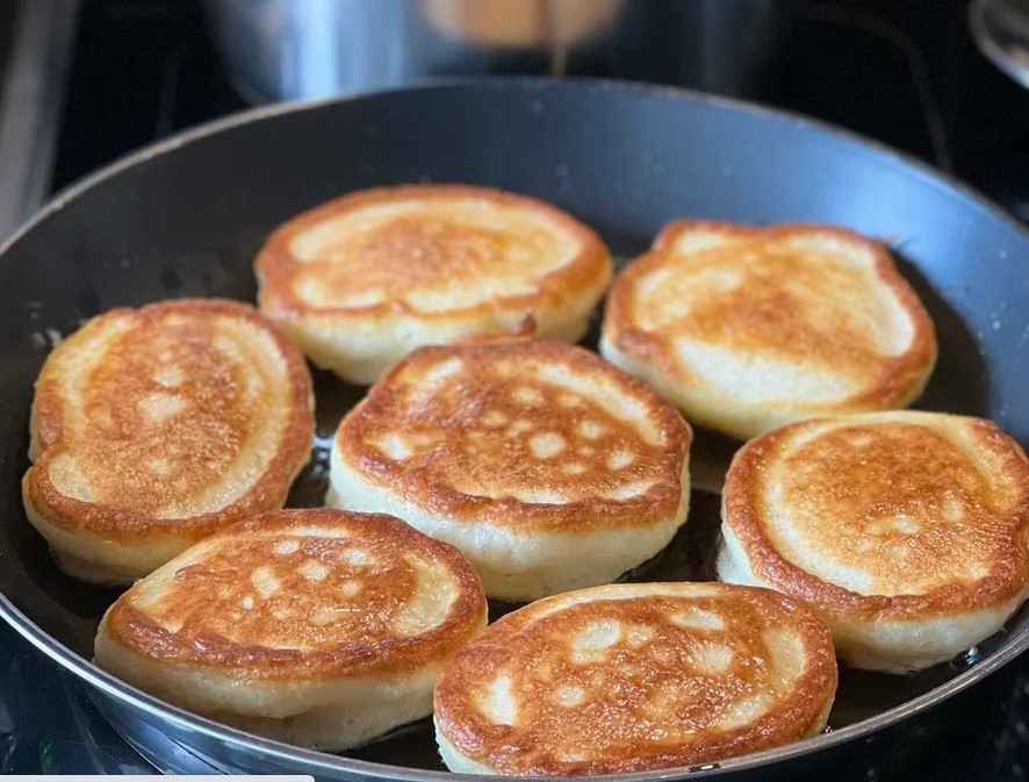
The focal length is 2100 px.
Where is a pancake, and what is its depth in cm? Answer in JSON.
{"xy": [637, 681], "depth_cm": 47.4}
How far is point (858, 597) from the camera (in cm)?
50.5
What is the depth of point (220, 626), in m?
0.488
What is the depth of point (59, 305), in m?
0.609
